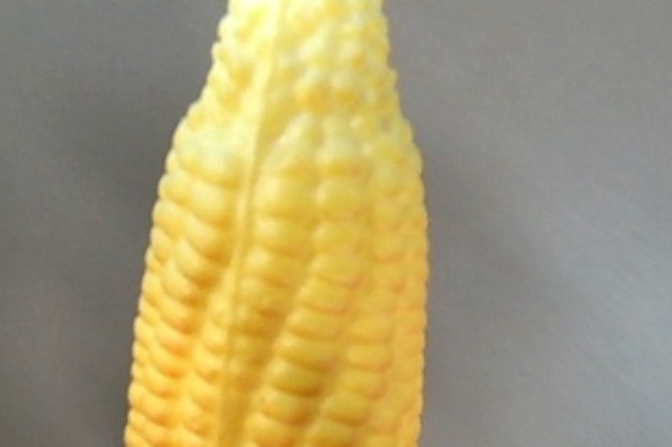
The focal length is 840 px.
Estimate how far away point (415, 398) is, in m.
0.117
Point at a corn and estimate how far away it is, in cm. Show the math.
Location: (279, 335)
Endpoints: (134, 340), (421, 359)
Apparent size = √((421 − 134)² + (359 − 340)²) = 288 px
Actual size ≈ 3.9 cm
Distance = focal length × actual size ÷ apparent size = 840 × 3.9 ÷ 288 = 11.4 cm
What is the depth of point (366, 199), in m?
0.102
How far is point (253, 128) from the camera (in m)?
0.101
